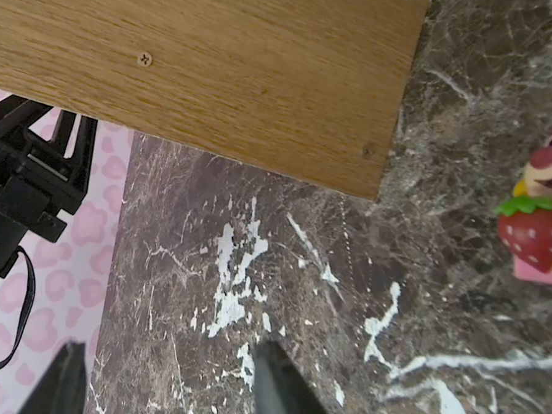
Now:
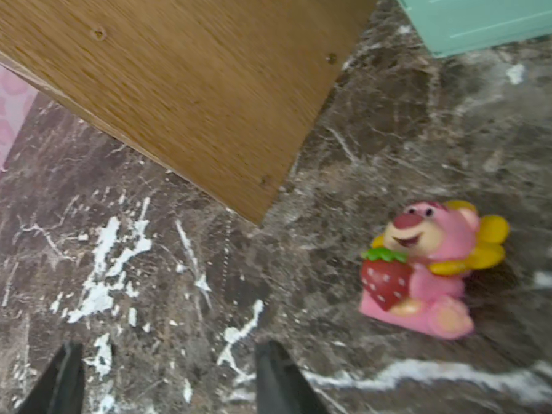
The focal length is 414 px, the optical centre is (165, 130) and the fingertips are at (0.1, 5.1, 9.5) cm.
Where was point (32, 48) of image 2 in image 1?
[88, 95]
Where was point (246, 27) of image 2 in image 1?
out of view
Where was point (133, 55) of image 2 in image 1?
[185, 68]
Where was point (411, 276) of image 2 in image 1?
out of view
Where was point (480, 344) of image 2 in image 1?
out of view
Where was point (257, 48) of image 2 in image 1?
[317, 13]
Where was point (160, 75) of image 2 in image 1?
[218, 78]
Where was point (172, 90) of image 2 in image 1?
[234, 89]
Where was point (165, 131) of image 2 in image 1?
[239, 131]
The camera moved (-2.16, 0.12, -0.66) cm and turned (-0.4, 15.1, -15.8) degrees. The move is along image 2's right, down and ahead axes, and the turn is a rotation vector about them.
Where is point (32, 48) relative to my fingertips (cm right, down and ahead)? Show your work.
Match in image 1: (88, 95)
Lens distortion: small
Without the rotation = (88, 95) rotated by (0.4, -15.1, 15.8) degrees = (-18, 52)
Shift in x = -18 − 32 = -50 px
Pixels from centre = -18 − 165 = -183 px
Depth = (focal length × move right − pixels from centre × move ahead) ÷ shift = (414 × (-2.16) − (-183) × (-0.66)) ÷ (-50) = (-894.24 − 120.78) ÷ (-50) = -1015.02 ÷ (-50) = 20.3 cm
Right of the camera ≈ -6.6 cm
Down from the camera ≈ -3.8 cm
Offset = (right, down, depth) − fingertips = (-6.6, -3.8, 20.3) − (0.1, 5.1, 9.5) = (-6.7, -8.9, 10.8) cm
Between the fingers? no
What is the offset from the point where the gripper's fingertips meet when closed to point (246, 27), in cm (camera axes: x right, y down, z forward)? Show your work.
Match in image 1: out of view, so can't triangulate
Depth by eye ≈ 25.5 cm
Right of the camera ≈ 5.0 cm
Down from the camera ≈ -5.9 cm
Offset = (right, down, depth) − fingertips = (5.0, -5.9, 25.5) − (0.1, 5.1, 9.5) = (4.9, -11.0, 16.0) cm
Between the fingers? no
